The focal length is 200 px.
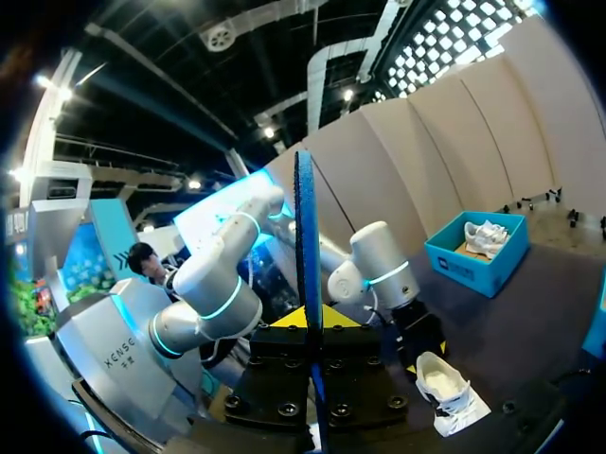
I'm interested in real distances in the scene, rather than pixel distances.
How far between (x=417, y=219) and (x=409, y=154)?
2.227ft

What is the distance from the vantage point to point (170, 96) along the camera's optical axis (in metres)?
2.64

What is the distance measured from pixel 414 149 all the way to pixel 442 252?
1.60 metres

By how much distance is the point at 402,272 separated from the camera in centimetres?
38.0

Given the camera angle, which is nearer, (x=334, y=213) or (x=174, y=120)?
(x=334, y=213)

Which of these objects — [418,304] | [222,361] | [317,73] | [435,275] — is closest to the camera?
[418,304]

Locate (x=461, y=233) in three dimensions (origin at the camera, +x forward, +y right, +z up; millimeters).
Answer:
(774, 696, -1)

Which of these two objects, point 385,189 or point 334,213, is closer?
point 385,189

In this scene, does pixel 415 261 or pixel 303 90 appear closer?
pixel 415 261

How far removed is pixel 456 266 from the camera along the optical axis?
0.57m

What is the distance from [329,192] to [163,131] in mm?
4559

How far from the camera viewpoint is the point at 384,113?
1707mm

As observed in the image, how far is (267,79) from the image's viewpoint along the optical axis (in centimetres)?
379.0

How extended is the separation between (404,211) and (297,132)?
5180 millimetres

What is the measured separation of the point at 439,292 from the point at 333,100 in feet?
20.63

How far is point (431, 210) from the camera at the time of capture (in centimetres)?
185.3

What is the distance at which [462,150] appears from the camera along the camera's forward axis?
169.4cm

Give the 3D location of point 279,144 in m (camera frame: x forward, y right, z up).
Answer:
(5.851, -1.165, 2.829)

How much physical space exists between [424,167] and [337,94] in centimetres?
485.3

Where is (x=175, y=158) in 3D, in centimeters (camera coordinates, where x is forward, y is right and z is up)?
(435.7, -400.9, 212.4)

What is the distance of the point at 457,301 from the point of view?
531 millimetres

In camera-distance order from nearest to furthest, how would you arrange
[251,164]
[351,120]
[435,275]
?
[435,275] < [351,120] < [251,164]

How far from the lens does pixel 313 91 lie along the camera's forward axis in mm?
4613
